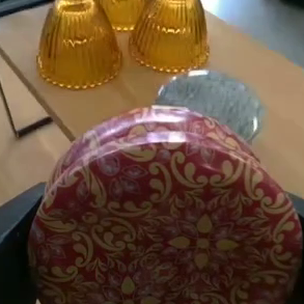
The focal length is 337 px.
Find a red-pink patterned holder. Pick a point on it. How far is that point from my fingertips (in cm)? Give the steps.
Where the fingertips would meet: at (158, 195), depth ≈ 10.9 cm
Red-pink patterned holder: at (166, 214), depth ≈ 7.0 cm
Forward = object depth − fingertip depth = 7.0 − 10.9 = -3.9 cm
Right of the fingertips ≈ -0.2 cm
Down from the fingertips ≈ -0.3 cm
Straight-line distance = √(forward² + right² + down²) = √((-3.9)² + (-0.2)² + (-0.3)²) = 3.9 cm
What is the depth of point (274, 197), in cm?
7.0
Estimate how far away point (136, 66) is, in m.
0.274
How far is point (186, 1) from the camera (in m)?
0.254
